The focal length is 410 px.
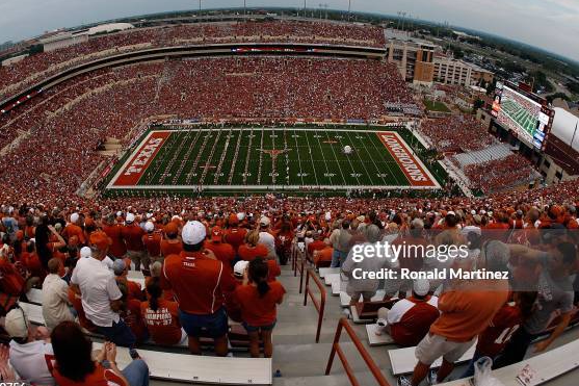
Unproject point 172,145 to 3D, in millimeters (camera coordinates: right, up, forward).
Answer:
(-9850, 4011, 34368)

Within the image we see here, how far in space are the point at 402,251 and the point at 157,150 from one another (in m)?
30.3

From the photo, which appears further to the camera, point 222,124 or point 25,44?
point 25,44

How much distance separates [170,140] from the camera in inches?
1390

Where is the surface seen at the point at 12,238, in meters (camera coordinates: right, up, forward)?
(-5.39, -0.89, 7.96)

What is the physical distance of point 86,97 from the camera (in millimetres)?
41885

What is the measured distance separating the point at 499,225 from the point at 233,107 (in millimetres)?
36890

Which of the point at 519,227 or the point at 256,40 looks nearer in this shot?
the point at 519,227

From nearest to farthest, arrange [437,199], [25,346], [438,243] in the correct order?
[25,346] < [438,243] < [437,199]

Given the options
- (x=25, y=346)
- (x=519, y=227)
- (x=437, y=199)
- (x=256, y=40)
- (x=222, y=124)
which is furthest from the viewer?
(x=256, y=40)

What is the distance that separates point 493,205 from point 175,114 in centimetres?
3269

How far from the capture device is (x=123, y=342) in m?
4.46

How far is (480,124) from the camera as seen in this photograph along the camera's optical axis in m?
39.1

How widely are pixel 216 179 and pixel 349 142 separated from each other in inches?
525

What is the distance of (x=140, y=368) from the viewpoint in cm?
341

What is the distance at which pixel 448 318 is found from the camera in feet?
11.9

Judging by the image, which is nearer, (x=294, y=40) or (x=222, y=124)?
(x=222, y=124)

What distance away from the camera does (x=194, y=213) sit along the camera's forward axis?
1377 centimetres

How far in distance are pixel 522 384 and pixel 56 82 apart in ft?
157

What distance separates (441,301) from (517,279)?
84cm

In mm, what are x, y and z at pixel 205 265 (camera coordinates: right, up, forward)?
(-790, -681, 3859)

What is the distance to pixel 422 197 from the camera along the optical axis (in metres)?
26.6

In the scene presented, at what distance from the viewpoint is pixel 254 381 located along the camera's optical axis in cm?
403
